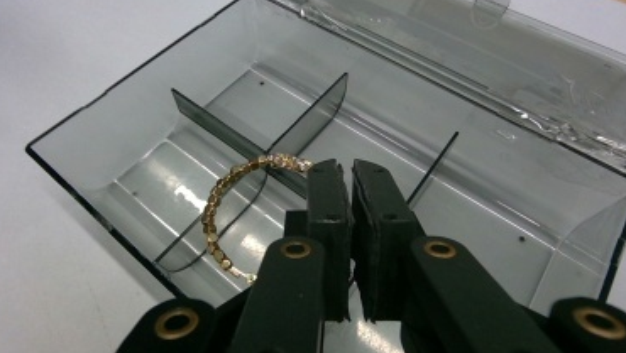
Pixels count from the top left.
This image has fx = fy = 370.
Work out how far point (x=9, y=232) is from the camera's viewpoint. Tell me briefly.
From the lens, point (x=9, y=232) is about 163 millimetres away.
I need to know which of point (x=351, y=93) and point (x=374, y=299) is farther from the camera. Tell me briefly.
Between point (x=351, y=93) and point (x=374, y=299), the one lying at greater depth is point (x=351, y=93).
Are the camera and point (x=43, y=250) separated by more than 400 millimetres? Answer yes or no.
No.
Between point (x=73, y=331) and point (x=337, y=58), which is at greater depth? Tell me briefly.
Seen from the camera, of point (x=73, y=331) and point (x=337, y=58) the further one is point (x=337, y=58).
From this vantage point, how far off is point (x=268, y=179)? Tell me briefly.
Seen from the camera, point (x=268, y=179) lies at a depth of 172 millimetres.
